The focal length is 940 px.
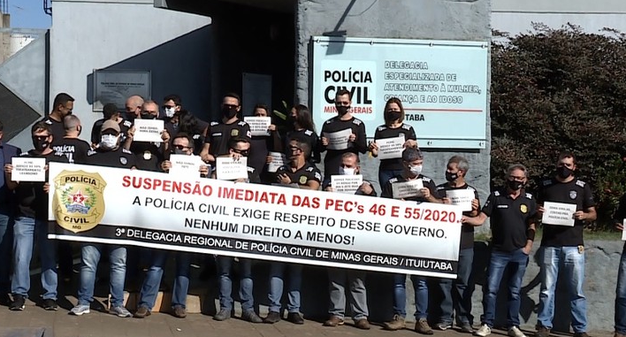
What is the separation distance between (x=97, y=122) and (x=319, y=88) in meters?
2.75

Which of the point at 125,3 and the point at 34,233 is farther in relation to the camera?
the point at 125,3

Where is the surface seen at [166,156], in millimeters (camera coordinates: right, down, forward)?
(-1677, -142, 10773)

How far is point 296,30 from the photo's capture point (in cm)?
1195

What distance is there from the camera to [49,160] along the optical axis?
9.66 m

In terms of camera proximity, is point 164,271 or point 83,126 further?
point 83,126

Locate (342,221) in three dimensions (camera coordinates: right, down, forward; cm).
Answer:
(31, 56, 999)

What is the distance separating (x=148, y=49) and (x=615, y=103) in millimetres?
7683

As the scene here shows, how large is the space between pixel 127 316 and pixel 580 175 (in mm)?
7556

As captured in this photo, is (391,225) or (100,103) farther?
(100,103)

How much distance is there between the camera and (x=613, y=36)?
16.4m

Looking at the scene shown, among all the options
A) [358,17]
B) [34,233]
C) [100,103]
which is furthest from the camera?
[100,103]

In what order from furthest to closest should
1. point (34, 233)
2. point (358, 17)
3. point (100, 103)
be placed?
point (100, 103) → point (358, 17) → point (34, 233)

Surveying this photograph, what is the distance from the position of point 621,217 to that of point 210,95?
26.0ft

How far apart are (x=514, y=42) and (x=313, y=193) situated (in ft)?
21.1

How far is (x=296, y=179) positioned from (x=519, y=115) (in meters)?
5.22

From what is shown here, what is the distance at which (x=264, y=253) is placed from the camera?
32.5ft

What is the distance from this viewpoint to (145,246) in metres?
9.72

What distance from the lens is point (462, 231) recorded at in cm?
1017

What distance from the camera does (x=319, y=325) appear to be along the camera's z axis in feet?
33.2

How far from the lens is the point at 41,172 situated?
9481mm

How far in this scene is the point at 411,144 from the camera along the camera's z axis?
1049cm

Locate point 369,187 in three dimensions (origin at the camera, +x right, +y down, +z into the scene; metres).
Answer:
(0.60, 0.20, 10.04)
